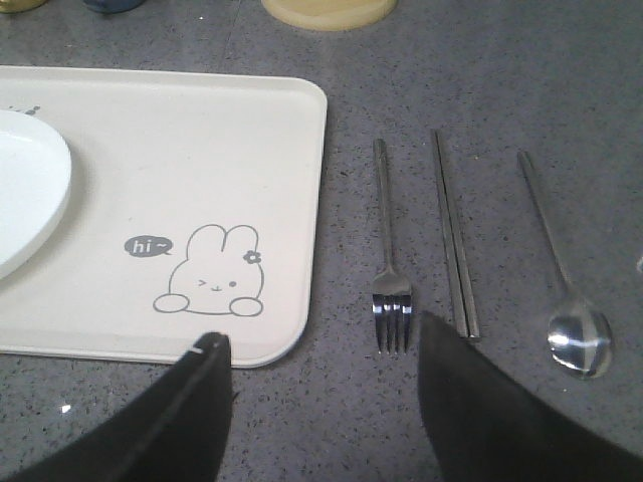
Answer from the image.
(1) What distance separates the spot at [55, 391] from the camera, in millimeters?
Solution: 277
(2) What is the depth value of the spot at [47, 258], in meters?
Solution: 0.329
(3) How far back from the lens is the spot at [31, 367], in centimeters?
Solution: 28.6
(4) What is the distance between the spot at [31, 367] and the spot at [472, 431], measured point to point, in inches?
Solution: 11.1
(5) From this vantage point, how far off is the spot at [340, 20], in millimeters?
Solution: 502
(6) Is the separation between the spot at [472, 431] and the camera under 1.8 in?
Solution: No
